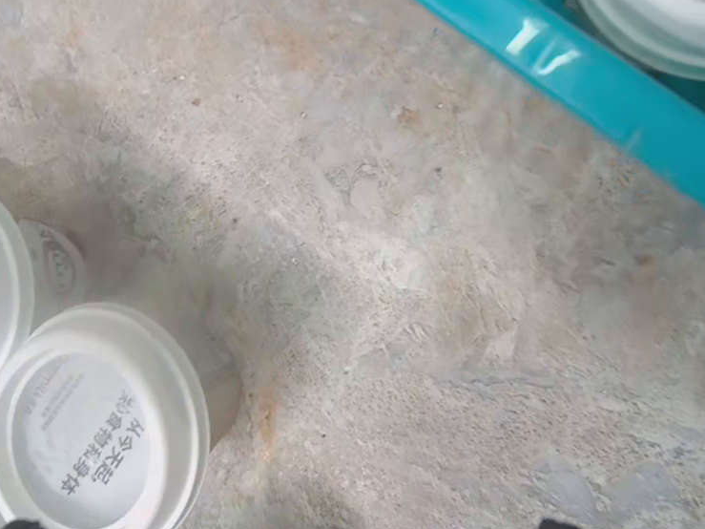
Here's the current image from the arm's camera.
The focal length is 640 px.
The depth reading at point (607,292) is 24 cm.
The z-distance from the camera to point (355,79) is 25 cm.
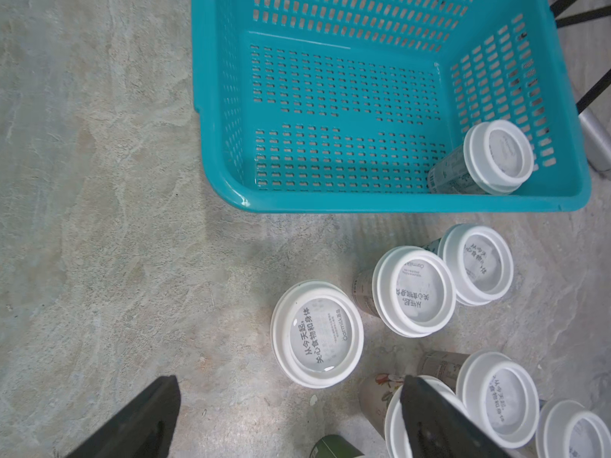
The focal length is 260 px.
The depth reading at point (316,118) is 30 cm.
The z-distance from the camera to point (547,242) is 37 cm.
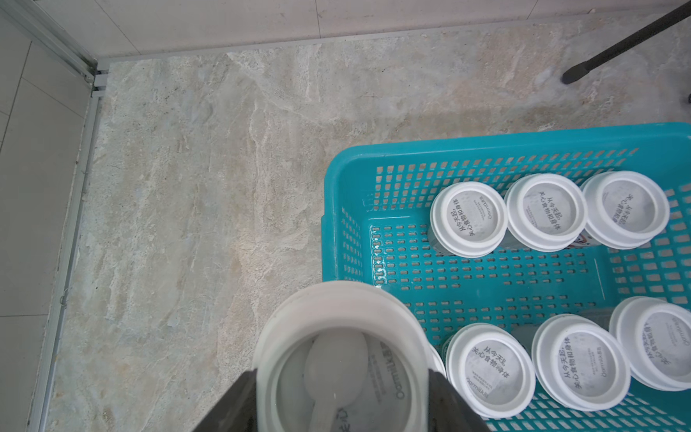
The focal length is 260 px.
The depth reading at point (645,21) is 39 cm.
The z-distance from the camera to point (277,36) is 43 cm.
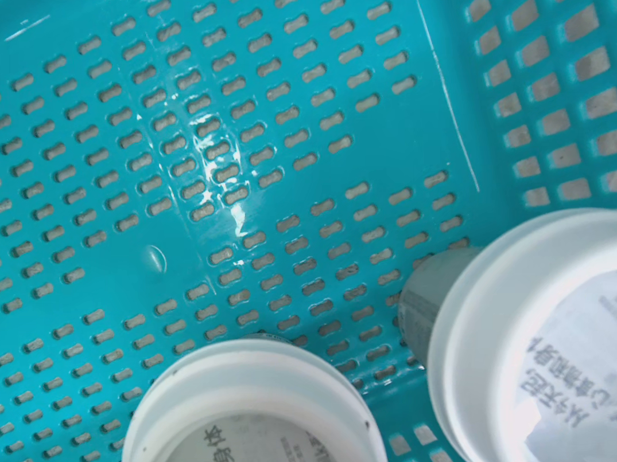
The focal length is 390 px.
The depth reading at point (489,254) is 11 cm.
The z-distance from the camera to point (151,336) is 15 cm.
